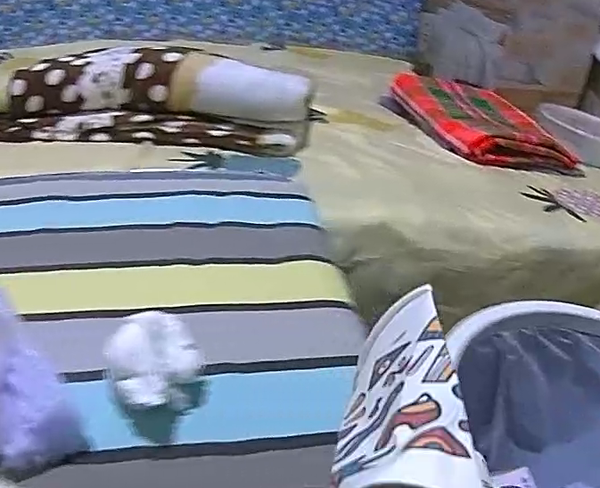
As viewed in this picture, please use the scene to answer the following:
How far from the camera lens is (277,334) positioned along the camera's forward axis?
30.2 centimetres

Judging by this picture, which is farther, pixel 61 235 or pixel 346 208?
pixel 346 208

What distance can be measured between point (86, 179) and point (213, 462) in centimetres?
32.2

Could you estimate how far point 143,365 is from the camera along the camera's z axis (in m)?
0.22

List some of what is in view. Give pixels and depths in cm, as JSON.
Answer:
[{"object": "white paper wad", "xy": [153, 365], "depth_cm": 22.5}, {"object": "crumpled printed paper cup", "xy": [407, 463], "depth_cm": 9.2}, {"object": "striped cloth", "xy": [202, 276], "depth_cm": 34.5}]

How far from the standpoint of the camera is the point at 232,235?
1.292ft

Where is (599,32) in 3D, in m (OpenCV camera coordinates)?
(0.705, -0.574, 1.170)

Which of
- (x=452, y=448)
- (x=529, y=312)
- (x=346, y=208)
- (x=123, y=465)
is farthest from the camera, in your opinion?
(x=346, y=208)

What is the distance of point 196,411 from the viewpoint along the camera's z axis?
0.805ft

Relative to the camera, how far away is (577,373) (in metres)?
0.36

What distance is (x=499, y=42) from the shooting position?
1.14 m

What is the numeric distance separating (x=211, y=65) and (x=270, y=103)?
0.10 metres

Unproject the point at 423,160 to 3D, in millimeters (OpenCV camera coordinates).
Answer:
(181, -131, 819)

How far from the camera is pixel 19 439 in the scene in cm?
19.7

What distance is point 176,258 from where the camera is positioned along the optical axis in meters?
0.36

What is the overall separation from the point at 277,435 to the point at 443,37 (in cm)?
132.8

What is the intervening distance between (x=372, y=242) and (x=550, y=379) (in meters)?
0.29

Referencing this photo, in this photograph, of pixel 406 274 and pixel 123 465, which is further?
pixel 406 274
